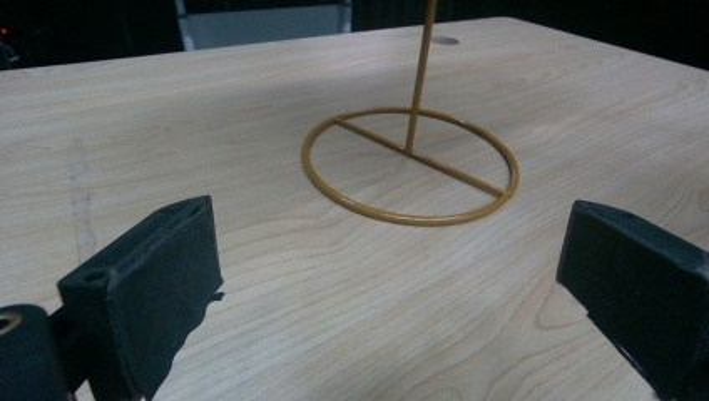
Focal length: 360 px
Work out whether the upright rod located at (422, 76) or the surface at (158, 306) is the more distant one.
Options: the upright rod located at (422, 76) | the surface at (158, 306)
the upright rod located at (422, 76)
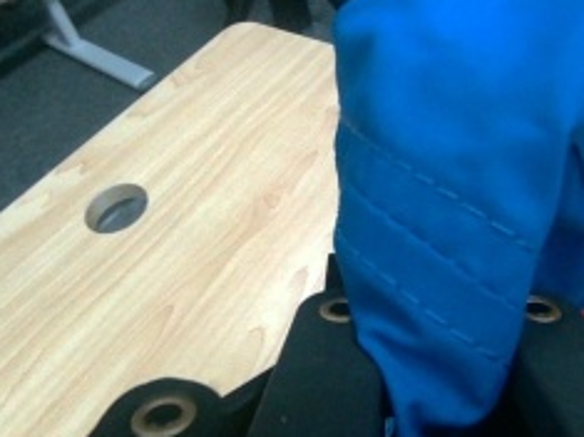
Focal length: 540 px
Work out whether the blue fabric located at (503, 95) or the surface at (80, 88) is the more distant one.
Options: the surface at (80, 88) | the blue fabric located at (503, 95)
the surface at (80, 88)
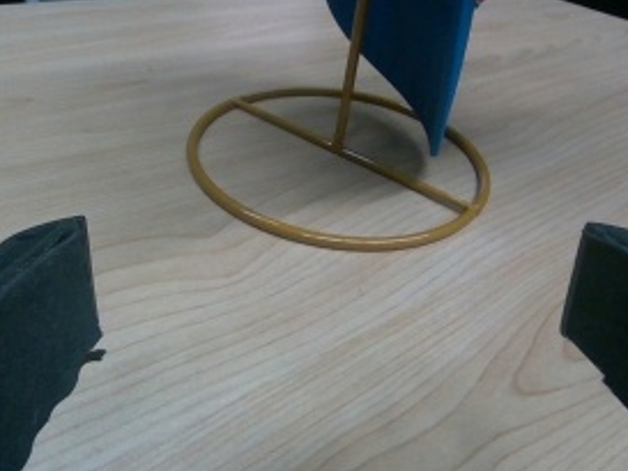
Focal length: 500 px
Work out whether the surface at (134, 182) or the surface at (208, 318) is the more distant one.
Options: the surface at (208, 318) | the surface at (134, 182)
the surface at (134, 182)
